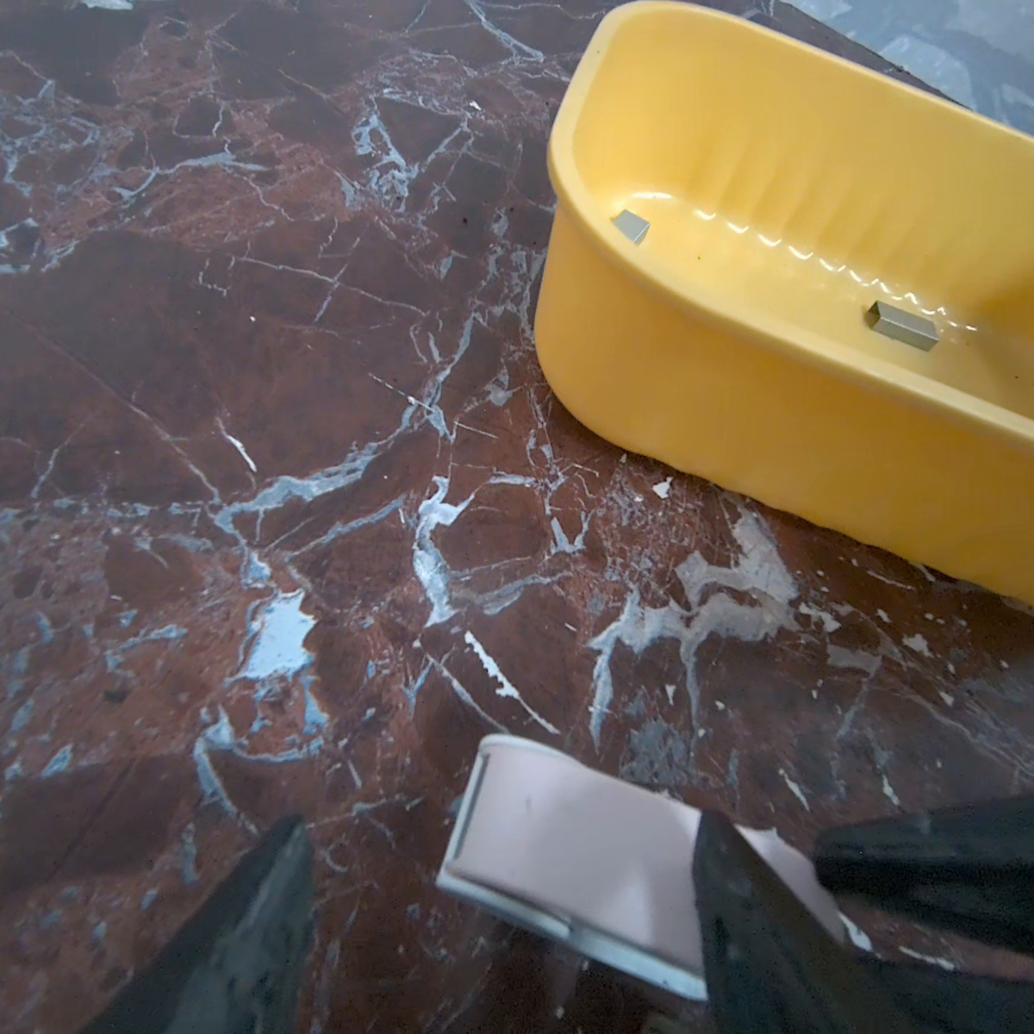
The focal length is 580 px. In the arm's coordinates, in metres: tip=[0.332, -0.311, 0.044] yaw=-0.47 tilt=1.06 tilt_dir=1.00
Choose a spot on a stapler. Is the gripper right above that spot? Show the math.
Stapler: pixel (573, 850)
Going straight down, the gripper lands at: (486, 857)
Error right in the picture ≈ 0.015 m
Error up in the picture ≈ 0.001 m
Picture right, in the arm's axes = (cos(yaw), sin(yaw)) = (cos(-0.47), sin(-0.47)) = (0.892, -0.453)
Picture up, in the arm's axes = (-sin(yaw), cos(yaw)) = (0.453, 0.892)
Move = error right × picture right + error up × picture up = 0.015 × (0.892, -0.453) + 0.001 × (0.453, 0.892) = (0.014, -0.006) m
Target = tip + move = (0.332, -0.311) + (0.014, -0.006) = (0.346, -0.317) m
Length of the move = √(0.014² + (-0.006)²) = 0.015 m
Lined up (within 0.02 m)? 0.015 < 0.02, so yes
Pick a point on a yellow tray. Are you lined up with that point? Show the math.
Yellow tray: pixel (752, 395)
Going straight down, the gripper lands at: (486, 857)
Error right in the picture ≈ 0.062 m
Error up in the picture ≈ 0.092 m
Picture right, in the arm's axes = (cos(yaw), sin(yaw)) = (cos(-0.47), sin(-0.47)) = (0.892, -0.453)
Picture up, in the arm's axes = (-sin(yaw), cos(yaw)) = (0.453, 0.892)
Move = error right × picture right + error up × picture up = 0.062 × (0.892, -0.453) + 0.092 × (0.453, 0.892) = (0.097, 0.054) m
Target = tip + move = (0.332, -0.311) + (0.097, 0.054) = (0.429, -0.257) m
Length of the move = √(0.097² + 0.054²) = 0.111 m
Lined up (within 0.02 m)? 0.111 ≥ 0.02, so no
